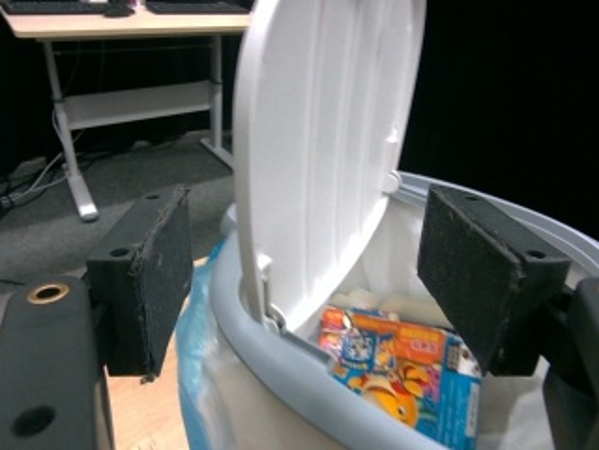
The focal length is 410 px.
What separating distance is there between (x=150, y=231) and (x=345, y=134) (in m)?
0.13

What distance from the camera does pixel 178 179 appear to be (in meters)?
2.01

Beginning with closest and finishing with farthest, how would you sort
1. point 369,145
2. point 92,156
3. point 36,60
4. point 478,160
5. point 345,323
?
point 369,145 → point 345,323 → point 478,160 → point 36,60 → point 92,156

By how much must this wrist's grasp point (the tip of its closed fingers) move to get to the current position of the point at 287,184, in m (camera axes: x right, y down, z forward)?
(-0.009, -0.017, 0.038)

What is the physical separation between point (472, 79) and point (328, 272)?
1.32m

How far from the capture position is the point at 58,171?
6.195 ft

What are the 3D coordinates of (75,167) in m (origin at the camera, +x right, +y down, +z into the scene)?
(-1.024, -0.261, 1.801)

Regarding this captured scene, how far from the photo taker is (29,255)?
56.01 inches

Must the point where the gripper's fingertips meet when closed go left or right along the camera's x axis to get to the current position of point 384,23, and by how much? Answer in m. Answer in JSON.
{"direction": "right", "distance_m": 0.035}

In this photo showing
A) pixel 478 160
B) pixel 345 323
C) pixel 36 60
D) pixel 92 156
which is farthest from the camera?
pixel 92 156

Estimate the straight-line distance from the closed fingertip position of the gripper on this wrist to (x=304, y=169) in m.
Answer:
0.05

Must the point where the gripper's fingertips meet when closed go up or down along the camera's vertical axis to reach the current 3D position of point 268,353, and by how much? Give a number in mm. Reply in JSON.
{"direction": "down", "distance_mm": 43}

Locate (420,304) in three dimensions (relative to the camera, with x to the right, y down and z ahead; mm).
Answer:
(87, 58, 299)

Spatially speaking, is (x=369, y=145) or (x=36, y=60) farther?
(x=36, y=60)

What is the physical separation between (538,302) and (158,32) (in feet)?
5.39

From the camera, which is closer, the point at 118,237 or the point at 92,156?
the point at 118,237

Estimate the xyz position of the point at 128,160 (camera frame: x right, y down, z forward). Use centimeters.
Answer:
(-90.2, -34.0, 209.0)

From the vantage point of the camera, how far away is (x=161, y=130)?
2255mm

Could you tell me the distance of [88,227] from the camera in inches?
63.06

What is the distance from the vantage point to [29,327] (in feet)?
0.20

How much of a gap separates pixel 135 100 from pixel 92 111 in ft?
0.69

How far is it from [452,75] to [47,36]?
131.4 centimetres

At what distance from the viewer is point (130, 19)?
4.875ft

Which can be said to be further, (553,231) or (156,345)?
(553,231)

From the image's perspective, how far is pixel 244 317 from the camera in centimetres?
15.2

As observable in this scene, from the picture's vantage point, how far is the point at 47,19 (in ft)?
4.40
